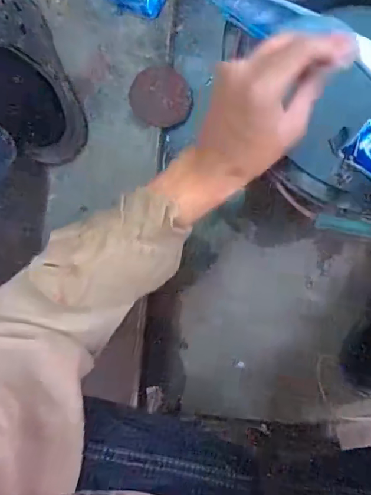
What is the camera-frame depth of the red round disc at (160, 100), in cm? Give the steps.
Opposite edges: (160, 64), (160, 130)
Real span across the line of sight ≈ 10.3 cm
Apparent span = 130 - 64 = 66 px
Focal length ≈ 470 px
Depth = focal length · real span / apparent span = 470 · 10.3 / 66 = 73.3 cm
